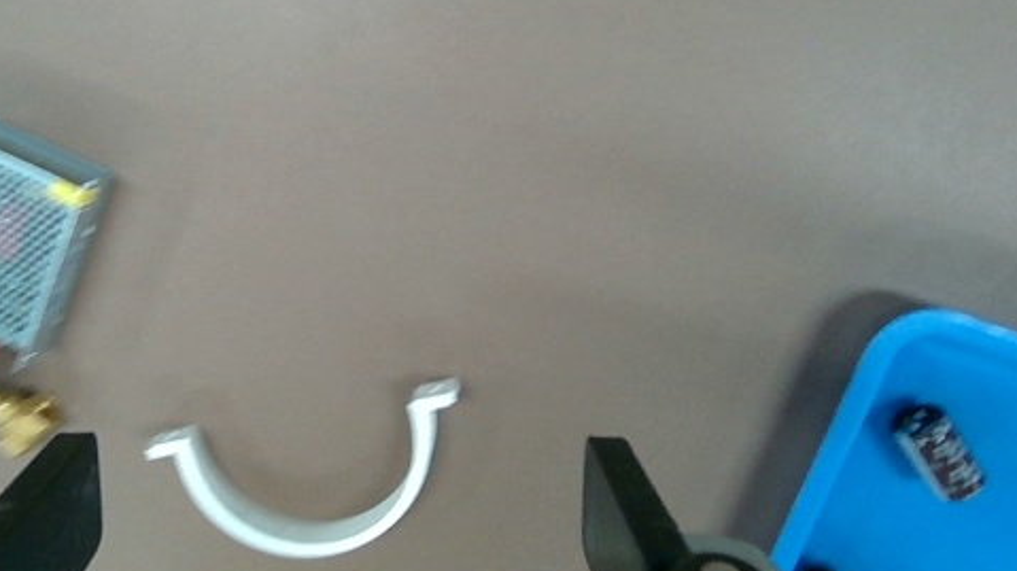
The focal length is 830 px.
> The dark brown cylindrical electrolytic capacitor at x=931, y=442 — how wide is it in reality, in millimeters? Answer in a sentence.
The breadth of the dark brown cylindrical electrolytic capacitor at x=931, y=442 is about 28 mm.
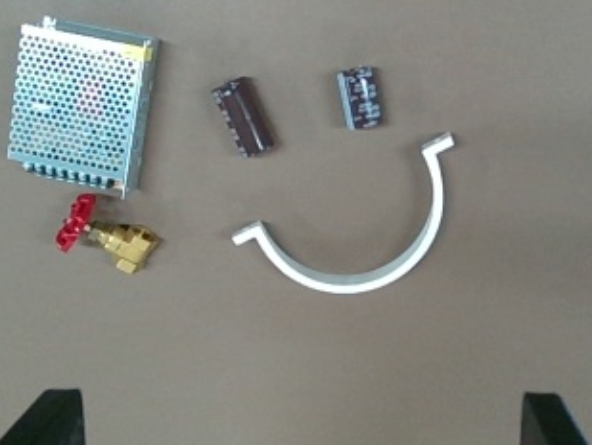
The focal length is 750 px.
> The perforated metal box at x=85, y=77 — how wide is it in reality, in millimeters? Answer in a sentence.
The breadth of the perforated metal box at x=85, y=77 is about 107 mm.
